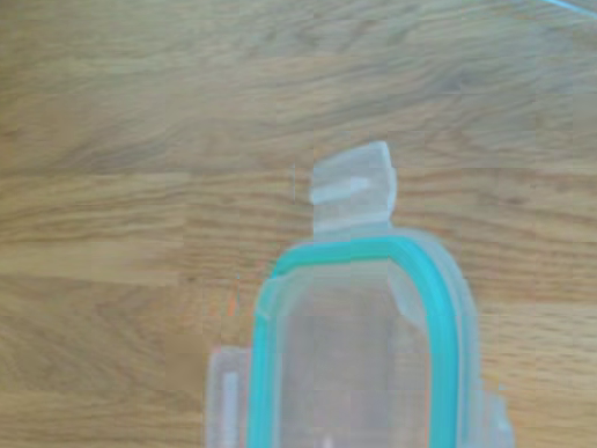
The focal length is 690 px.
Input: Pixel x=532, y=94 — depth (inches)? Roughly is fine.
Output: Around 10 inches.
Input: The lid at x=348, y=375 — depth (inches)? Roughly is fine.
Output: Around 10 inches.
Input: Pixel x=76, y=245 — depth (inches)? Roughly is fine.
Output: Around 13 inches.
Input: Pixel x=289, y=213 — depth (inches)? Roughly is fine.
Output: Around 11 inches.
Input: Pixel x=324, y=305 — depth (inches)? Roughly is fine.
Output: Around 11 inches.
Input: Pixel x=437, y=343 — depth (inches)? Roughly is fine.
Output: Around 10 inches.
